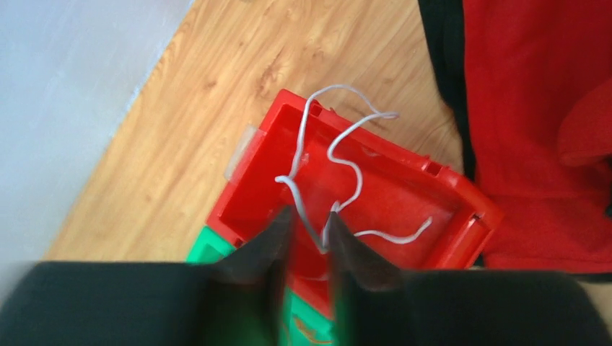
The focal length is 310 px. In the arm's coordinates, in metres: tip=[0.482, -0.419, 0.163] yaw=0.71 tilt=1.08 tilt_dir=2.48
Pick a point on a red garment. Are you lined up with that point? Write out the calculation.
Red garment: at (538, 42)
Spot straight below the gripper: (364, 222)
Gap right in the image ≈ 0.138 m
Gap up in the image ≈ 0.135 m
Image right, in the arm's axes = (cos(yaw), sin(yaw)) = (cos(0.71), sin(0.71)) = (0.758, 0.652)
Image up, in the arm's axes = (-sin(yaw), cos(yaw)) = (-0.652, 0.758)
Move = gap right * image right + gap up * image up = 0.138 * (0.758, 0.652) + 0.135 * (-0.652, 0.758) = (0.017, 0.192) m
New position = tip + move = (0.482, -0.419) + (0.017, 0.192) = (0.499, -0.227) m
Distance to move = sqrt(0.017^2 + 0.192^2) = 0.193 m
Lined up (within 0.02 m)? 0.193 >= 0.02, so no
